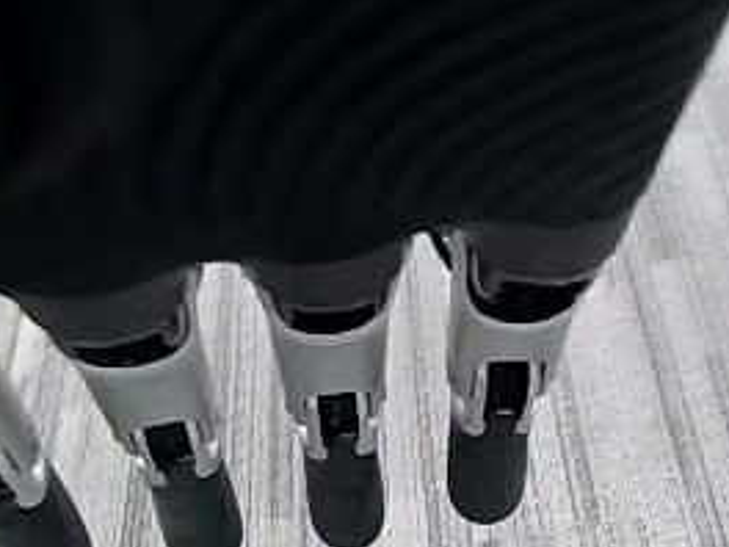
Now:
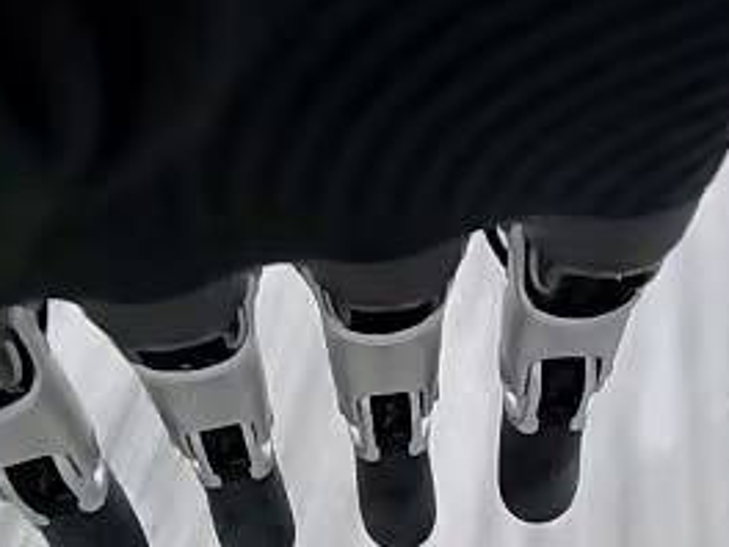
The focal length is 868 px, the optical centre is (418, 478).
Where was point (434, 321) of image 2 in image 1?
moved
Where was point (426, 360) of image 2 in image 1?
moved
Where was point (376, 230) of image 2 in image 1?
on the gripper
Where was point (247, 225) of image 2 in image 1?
on the gripper
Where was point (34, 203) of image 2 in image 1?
on the gripper
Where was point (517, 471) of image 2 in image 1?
on the gripper
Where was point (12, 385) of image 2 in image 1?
on the gripper
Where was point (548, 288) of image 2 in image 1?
on the gripper
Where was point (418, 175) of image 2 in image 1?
on the gripper
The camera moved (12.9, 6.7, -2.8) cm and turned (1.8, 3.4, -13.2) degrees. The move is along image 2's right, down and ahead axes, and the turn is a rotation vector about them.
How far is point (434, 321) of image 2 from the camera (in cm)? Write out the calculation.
Same point in image 1: it moved, so can't triangulate
Depth ≈ 13.7 cm
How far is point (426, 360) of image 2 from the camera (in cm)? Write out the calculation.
Same point in image 1: it moved, so can't triangulate
Depth ≈ 14.1 cm
